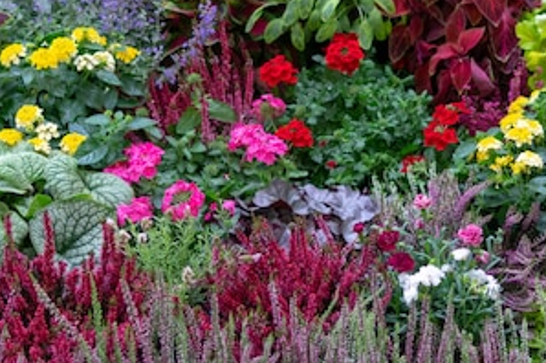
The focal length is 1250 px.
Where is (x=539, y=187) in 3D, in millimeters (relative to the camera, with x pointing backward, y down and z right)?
(-3342, 19, 718)

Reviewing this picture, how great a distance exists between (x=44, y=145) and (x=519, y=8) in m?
1.77

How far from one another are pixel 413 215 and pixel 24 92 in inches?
55.6

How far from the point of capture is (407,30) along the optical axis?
4.34 meters

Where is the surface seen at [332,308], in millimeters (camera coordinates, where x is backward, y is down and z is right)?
(-3086, 311, 146)

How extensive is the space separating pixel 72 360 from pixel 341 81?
1651 millimetres

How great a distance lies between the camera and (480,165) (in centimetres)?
358

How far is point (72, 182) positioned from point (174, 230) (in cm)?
31

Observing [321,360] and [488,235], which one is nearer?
[321,360]

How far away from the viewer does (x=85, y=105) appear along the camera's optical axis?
399 cm

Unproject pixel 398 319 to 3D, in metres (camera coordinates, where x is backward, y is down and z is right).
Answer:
(-3.20, 0.35, 0.32)

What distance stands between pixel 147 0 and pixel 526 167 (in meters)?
1.81

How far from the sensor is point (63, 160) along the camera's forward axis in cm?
357

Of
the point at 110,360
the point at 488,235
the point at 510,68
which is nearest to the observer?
the point at 110,360

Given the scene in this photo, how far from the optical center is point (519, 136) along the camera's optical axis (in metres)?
3.38

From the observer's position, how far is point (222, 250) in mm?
3246

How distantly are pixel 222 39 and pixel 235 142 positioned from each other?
0.62 metres

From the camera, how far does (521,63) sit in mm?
4202

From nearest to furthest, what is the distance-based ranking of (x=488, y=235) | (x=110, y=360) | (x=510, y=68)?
1. (x=110, y=360)
2. (x=488, y=235)
3. (x=510, y=68)

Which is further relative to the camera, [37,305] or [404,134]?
[404,134]

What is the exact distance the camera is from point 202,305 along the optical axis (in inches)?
130

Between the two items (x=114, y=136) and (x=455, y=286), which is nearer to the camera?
(x=455, y=286)

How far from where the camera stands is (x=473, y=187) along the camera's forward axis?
337 centimetres
